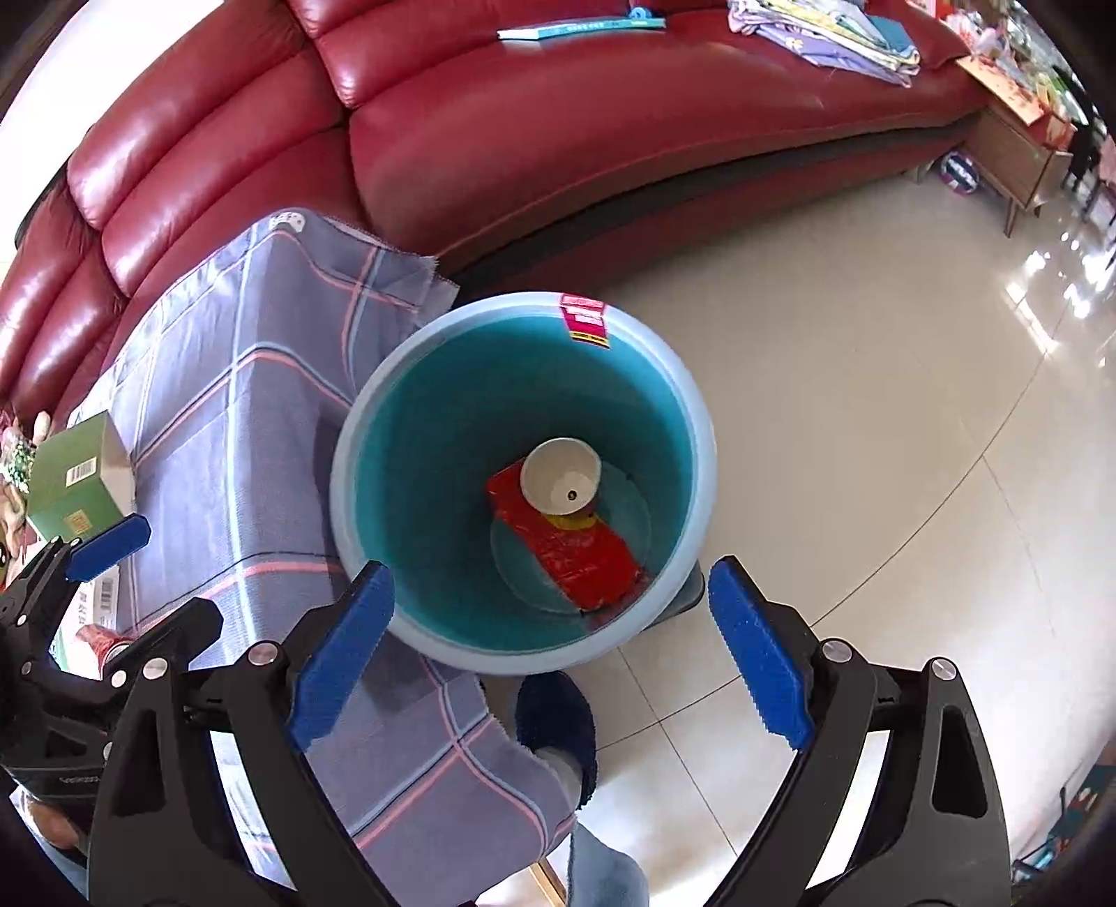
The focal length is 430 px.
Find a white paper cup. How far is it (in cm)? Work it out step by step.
Position in the image: (563, 474)
Endpoints: (519, 476), (600, 476)
Size in the image = 600 - 519 = 81 px
Physical size ≈ 7.3 cm
Depth = focal length * physical size / size in the image = 430 * 7.3 / 81 = 38.8 cm
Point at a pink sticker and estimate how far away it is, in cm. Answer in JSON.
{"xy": [586, 319], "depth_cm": 26.5}
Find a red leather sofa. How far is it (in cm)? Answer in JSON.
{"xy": [558, 141], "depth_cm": 41.2}
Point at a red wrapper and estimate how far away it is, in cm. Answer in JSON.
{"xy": [578, 552], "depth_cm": 43.3}
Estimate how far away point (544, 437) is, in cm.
44.4
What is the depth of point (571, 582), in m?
0.424
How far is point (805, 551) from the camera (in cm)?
56.6
